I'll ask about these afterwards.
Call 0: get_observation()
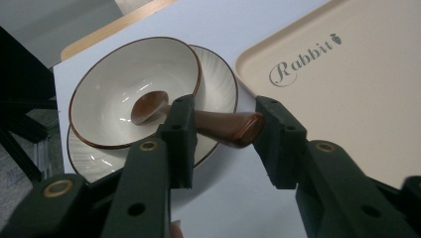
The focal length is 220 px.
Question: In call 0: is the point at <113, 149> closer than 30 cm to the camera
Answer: yes

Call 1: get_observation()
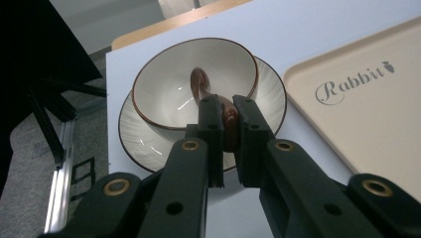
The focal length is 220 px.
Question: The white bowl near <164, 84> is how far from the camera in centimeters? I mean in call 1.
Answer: about 23.4 cm

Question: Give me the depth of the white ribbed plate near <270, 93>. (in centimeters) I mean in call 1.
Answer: about 23.4 cm

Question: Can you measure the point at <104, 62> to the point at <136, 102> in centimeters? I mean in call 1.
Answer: about 165.2 cm

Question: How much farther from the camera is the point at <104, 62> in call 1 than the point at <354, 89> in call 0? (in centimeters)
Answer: 140.5 cm

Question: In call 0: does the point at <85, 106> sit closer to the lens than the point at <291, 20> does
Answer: yes

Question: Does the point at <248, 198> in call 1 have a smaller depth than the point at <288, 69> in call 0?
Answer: yes

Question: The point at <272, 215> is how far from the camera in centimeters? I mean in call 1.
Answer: about 7.6 cm

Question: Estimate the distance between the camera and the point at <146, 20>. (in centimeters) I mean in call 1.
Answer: about 164.3 cm

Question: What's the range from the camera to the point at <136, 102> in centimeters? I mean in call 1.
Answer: about 18.7 cm

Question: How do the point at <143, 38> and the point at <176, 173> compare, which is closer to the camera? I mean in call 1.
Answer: the point at <176, 173>

